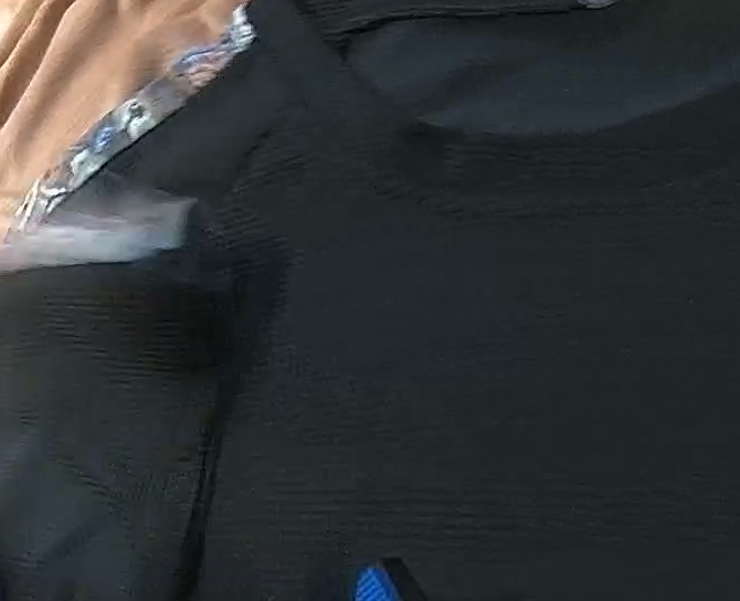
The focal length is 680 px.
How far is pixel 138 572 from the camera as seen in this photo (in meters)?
0.173

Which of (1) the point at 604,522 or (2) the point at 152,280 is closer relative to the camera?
(1) the point at 604,522

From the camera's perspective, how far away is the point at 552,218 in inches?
6.57

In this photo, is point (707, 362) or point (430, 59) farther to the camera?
point (430, 59)

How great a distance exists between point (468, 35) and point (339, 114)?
46 mm

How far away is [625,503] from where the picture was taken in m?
0.133

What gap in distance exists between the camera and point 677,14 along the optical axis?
161mm

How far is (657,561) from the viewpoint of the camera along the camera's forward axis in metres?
0.124

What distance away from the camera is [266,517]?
16.9 centimetres

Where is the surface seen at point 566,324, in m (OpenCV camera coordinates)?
(0.045, 0.004, 0.155)

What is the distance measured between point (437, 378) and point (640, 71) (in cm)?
9.5

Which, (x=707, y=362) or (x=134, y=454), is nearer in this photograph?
(x=707, y=362)

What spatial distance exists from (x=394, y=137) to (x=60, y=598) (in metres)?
0.167

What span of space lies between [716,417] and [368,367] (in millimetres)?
86

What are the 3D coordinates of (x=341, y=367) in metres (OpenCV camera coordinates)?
(-0.007, 0.017, 0.177)

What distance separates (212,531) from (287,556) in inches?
0.96

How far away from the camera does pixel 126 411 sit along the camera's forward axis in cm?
19.6

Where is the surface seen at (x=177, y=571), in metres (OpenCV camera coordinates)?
(-0.049, 0.072, 0.170)

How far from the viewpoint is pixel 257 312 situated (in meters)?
0.196

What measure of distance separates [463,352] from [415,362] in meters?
0.012

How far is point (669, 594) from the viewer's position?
0.392ft
